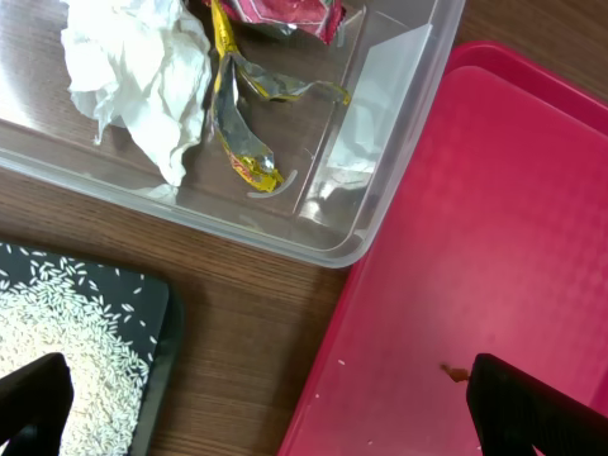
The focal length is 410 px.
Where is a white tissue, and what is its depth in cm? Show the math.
Pixel: (136, 43)
Opposite edges: (71, 93), (204, 93)
Apparent size = 204 - 71 = 133 px
True size: about 7.3 cm
Depth = focal length * true size / apparent size = 410 * 7.3 / 133 = 22.5 cm
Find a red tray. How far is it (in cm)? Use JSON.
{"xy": [518, 266], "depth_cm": 33.8}
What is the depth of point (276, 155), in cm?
28.3
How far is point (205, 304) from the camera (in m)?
0.29
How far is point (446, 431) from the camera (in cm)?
34.7
